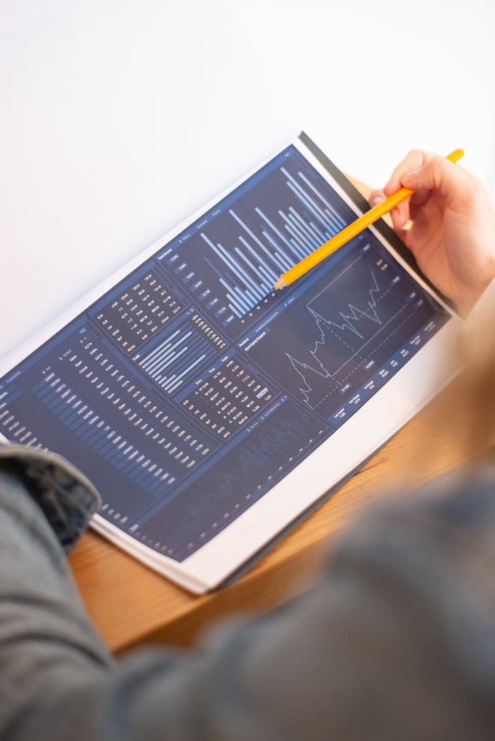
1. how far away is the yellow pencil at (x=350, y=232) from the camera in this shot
~80.4 centimeters
